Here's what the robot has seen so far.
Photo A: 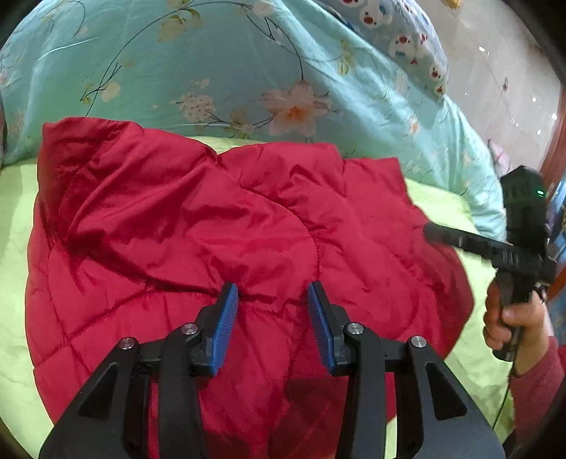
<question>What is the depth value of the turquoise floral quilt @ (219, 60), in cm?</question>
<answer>21.8</answer>
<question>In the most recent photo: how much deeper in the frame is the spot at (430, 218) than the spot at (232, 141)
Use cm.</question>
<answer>12.6</answer>
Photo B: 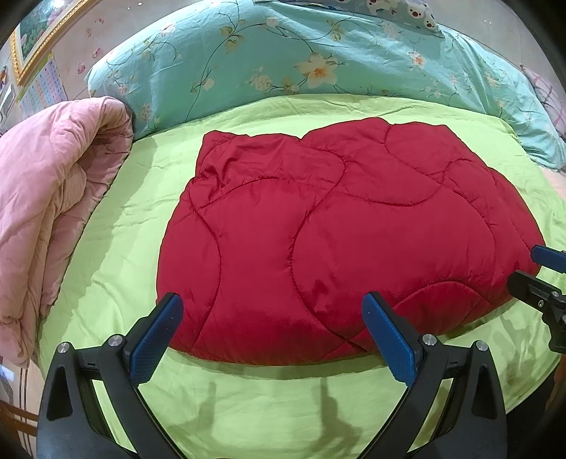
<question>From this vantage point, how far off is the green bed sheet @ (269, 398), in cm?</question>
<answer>16.7</answer>
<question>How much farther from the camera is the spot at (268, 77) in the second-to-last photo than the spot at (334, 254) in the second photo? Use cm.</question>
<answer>9.6</answer>
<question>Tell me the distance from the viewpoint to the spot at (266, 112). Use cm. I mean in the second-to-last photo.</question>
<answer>30.0</answer>
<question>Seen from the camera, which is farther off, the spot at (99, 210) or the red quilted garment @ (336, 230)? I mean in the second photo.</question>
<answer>spot at (99, 210)</answer>
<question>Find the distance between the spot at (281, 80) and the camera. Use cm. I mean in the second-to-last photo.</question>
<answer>26.1</answer>
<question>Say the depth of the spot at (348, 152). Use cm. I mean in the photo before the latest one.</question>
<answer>39.6</answer>
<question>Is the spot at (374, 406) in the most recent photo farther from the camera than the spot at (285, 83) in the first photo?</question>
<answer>no</answer>
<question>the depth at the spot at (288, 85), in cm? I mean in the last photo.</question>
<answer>47.8</answer>
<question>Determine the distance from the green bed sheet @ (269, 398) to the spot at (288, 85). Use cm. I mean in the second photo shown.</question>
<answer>63.1</answer>
